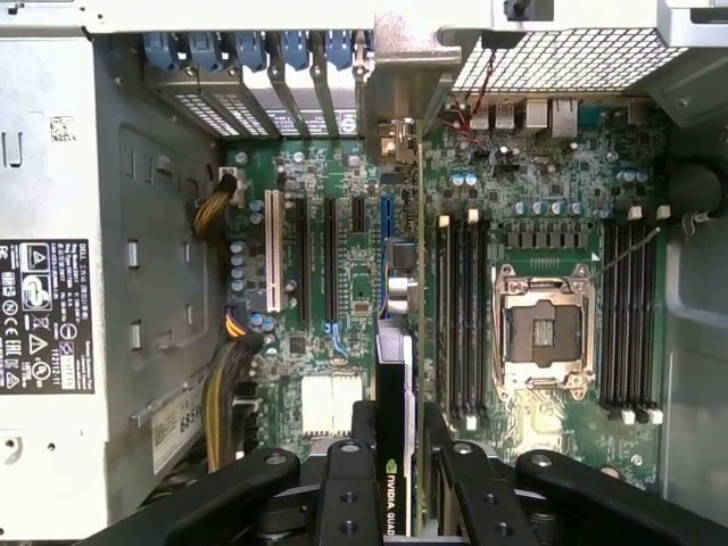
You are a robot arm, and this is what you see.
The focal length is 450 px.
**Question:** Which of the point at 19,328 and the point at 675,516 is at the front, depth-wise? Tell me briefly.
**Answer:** The point at 675,516, by the look of it.

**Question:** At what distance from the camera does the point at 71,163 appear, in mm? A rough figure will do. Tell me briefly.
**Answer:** 180mm, roughly.

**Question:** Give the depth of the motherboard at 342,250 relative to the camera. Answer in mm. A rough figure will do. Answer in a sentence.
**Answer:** It's roughly 327mm from the lens.

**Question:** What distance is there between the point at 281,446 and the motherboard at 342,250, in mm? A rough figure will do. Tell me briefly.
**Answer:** Around 155mm.

